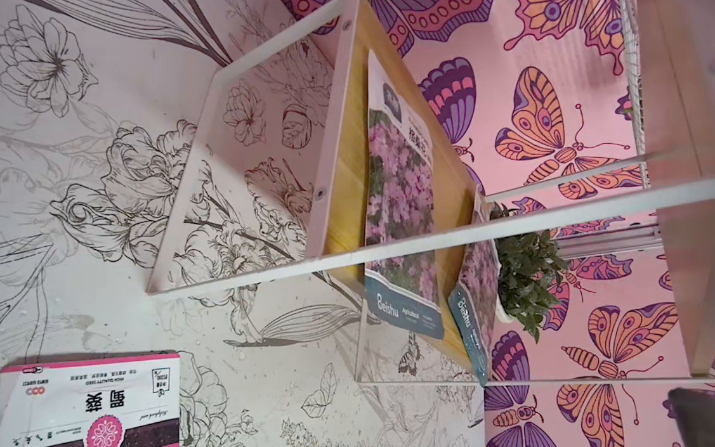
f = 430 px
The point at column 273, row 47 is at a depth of 370 millimeters.
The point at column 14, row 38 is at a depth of 269 millimeters.
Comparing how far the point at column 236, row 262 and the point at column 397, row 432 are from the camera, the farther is the point at column 397, row 432.
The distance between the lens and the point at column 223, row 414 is 339 millimeters.
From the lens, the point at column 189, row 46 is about 386 millimeters away.
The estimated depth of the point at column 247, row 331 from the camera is 378 millimeters.
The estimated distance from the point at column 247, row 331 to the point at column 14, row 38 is 253 millimeters.
